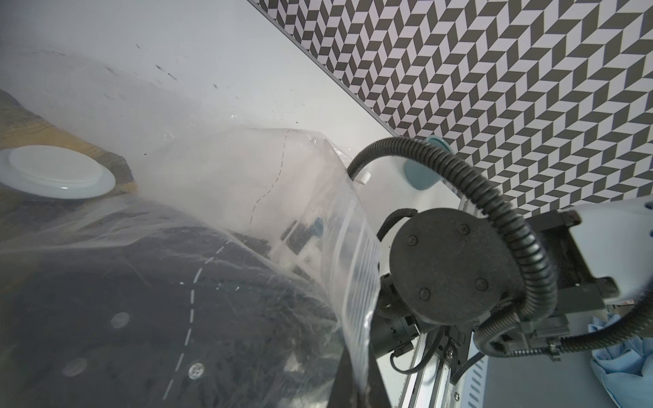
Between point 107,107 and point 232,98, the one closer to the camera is point 107,107.
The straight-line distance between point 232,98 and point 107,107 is 154mm.
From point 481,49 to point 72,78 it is 616mm.
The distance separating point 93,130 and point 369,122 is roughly 435mm.
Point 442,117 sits 523mm from the camera.
